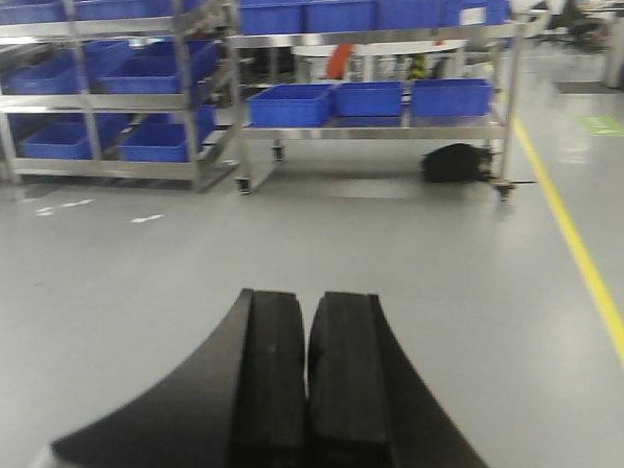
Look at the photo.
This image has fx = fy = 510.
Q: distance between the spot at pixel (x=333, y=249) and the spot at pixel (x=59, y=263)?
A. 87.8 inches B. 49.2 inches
B
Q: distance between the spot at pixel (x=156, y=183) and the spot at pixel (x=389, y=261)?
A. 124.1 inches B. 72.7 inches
B
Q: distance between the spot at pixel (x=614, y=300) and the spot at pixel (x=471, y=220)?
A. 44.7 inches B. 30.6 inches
B
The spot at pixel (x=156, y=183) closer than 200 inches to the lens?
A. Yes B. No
A
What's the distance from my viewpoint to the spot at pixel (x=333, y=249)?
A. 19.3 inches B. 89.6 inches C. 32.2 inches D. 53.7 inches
B
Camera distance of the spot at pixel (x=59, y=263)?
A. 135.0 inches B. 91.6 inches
B
